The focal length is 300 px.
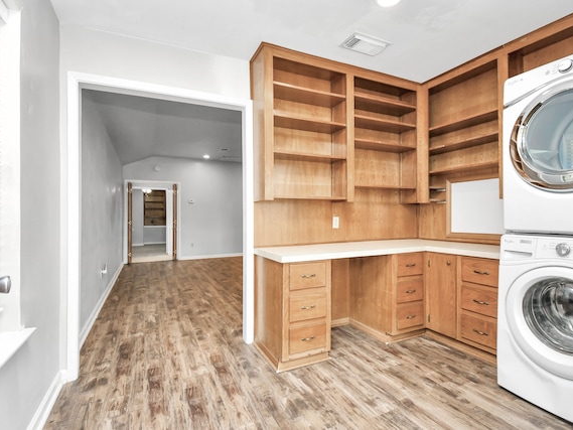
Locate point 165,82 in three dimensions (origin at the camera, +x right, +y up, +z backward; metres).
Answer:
(-0.95, 1.04, -2.38)

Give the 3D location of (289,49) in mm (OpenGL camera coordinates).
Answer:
(26, 1374, -2513)

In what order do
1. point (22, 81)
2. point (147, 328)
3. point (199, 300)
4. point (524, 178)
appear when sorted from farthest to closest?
point (199, 300) → point (147, 328) → point (524, 178) → point (22, 81)

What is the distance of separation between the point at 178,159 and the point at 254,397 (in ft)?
21.4

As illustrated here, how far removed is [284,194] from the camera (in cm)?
278

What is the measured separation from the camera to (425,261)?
2743mm

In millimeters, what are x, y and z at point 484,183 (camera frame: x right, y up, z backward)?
(1833, 288, -2773)

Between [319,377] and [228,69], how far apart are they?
8.37 feet

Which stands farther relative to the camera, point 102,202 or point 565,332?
point 102,202

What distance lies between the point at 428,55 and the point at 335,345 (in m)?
2.64

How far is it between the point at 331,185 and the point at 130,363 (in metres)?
2.29

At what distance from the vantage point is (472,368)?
7.23 feet

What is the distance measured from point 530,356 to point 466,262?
0.81m

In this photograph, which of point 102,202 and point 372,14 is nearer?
point 372,14

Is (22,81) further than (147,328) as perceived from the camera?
No

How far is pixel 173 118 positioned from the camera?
4139 mm

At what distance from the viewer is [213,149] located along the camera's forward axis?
6271 millimetres

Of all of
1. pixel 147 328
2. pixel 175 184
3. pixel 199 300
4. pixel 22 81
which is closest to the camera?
pixel 22 81

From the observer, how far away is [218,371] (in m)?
2.22

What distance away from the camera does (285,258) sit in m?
2.17

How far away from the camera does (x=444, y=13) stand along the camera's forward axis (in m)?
2.05

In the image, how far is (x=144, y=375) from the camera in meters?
2.17

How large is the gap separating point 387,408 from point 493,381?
33.2 inches
